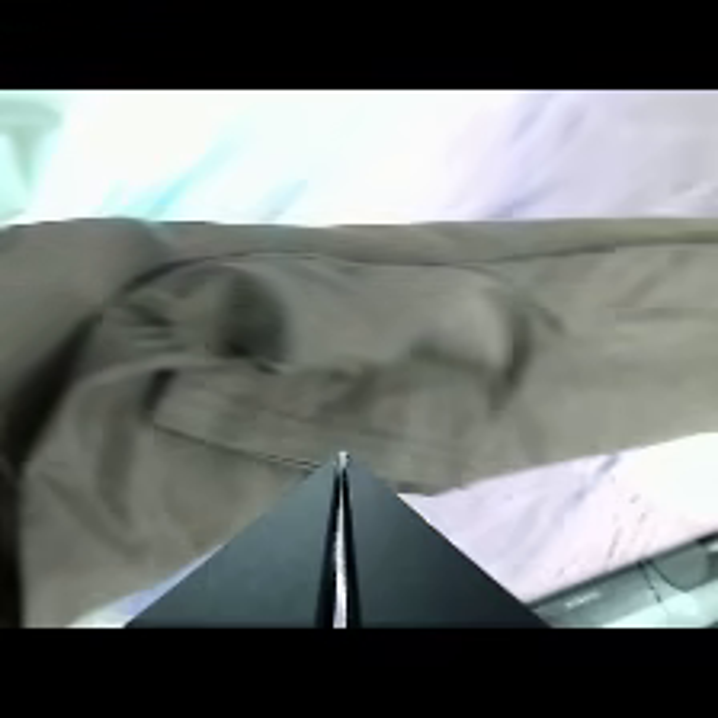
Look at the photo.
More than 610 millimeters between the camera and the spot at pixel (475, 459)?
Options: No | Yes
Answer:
No
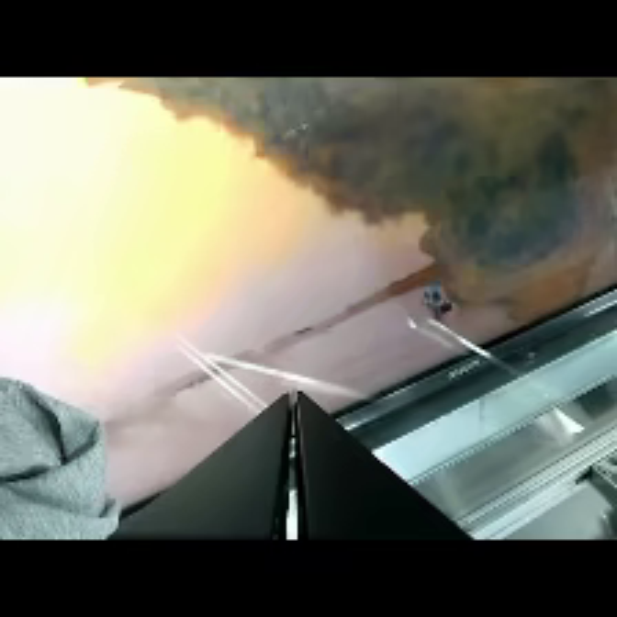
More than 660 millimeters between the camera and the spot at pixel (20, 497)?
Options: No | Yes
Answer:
No
